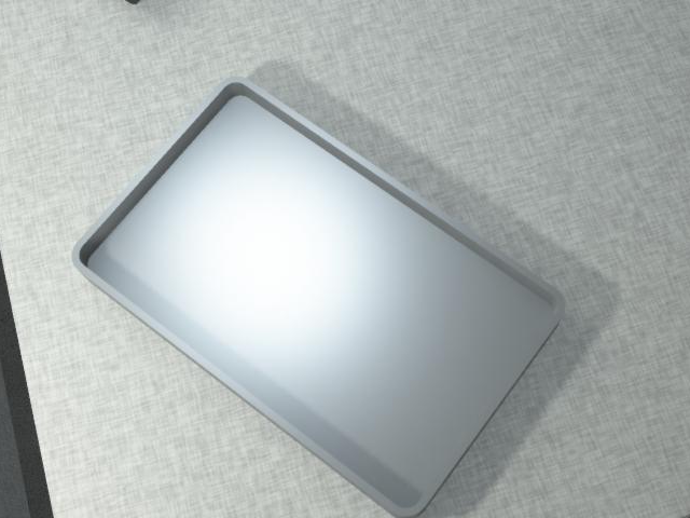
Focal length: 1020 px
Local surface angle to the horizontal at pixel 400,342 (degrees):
0
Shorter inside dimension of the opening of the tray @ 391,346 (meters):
0.219
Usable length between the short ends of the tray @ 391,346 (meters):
0.365
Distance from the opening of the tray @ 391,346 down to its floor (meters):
0.025
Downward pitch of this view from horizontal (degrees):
70
